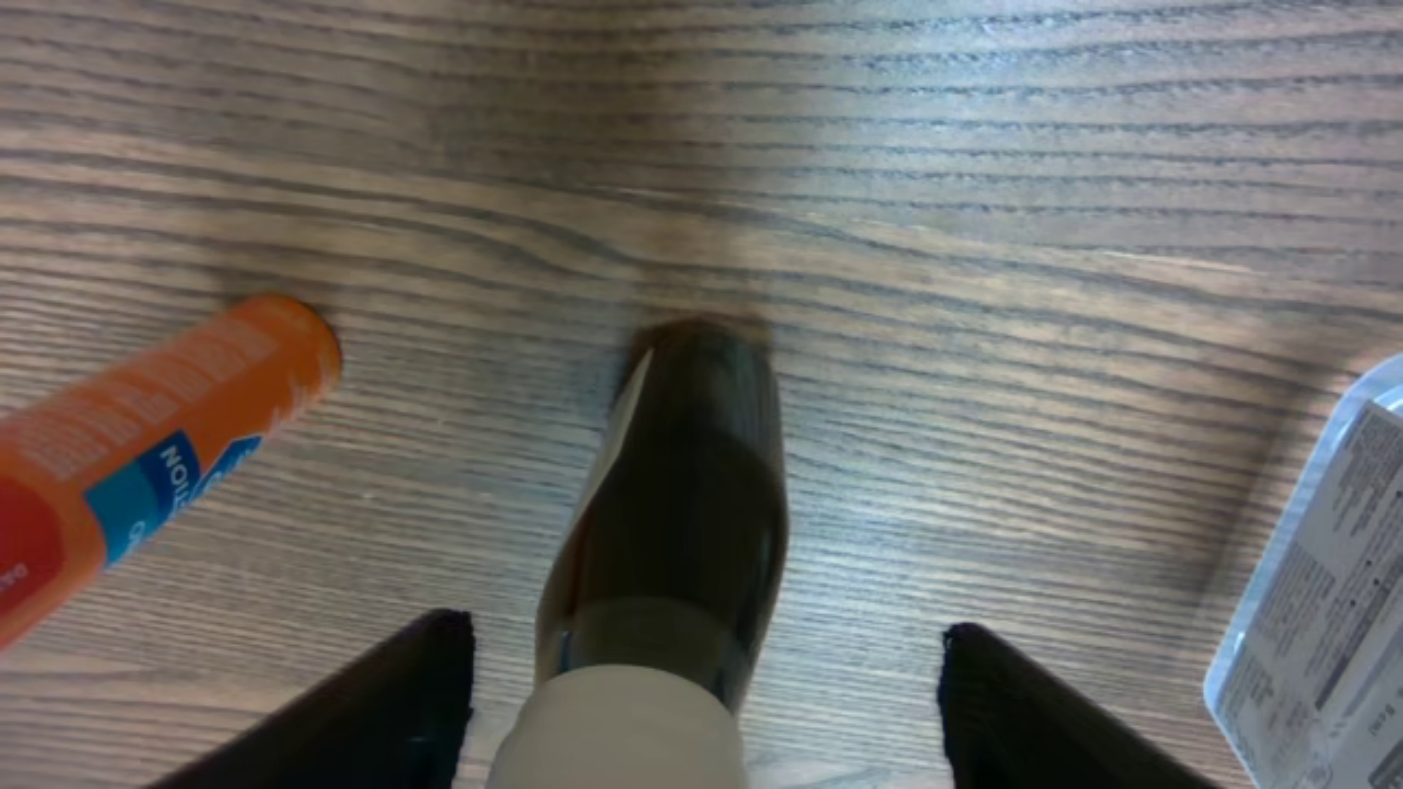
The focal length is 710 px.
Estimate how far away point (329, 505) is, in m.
0.19
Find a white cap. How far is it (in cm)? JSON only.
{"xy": [625, 726], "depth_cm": 7.2}
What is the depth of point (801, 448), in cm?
17.1
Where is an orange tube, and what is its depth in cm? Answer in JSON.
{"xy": [115, 450], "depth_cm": 11.1}
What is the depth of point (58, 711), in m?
0.23
